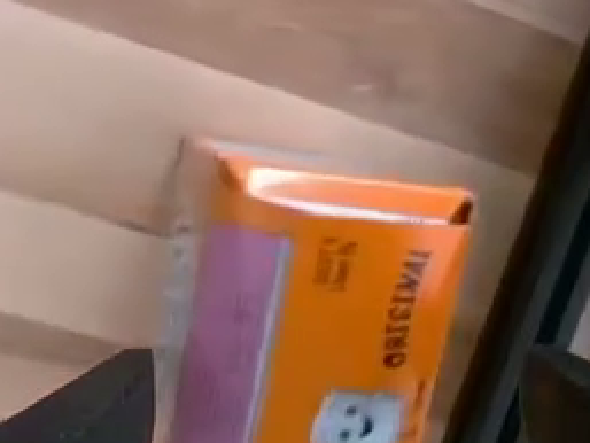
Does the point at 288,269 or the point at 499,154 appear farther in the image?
the point at 499,154

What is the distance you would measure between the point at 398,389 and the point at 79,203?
5.51 inches

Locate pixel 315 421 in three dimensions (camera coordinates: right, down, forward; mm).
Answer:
(3, 30, 111)

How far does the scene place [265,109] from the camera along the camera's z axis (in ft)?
0.755

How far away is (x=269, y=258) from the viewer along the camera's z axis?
107 mm

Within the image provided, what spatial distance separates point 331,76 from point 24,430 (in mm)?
175

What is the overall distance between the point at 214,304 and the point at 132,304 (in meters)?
0.131

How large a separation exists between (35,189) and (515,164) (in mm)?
153

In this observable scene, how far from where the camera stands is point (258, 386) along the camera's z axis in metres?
0.108

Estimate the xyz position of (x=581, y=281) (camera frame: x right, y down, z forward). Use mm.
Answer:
(91, 19, 239)

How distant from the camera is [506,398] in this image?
245mm

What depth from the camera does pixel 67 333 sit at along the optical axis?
23.0 centimetres

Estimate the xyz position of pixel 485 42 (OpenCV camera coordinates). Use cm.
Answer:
(6.0, -5.7, 24.0)

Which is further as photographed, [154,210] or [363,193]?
[154,210]

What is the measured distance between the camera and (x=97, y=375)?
9.2cm

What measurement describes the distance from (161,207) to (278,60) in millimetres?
57

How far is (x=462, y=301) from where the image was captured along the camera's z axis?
0.832 feet

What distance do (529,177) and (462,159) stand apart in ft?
0.081

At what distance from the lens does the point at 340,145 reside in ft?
0.777

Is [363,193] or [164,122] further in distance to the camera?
[164,122]

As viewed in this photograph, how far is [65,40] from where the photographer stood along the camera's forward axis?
0.216 m
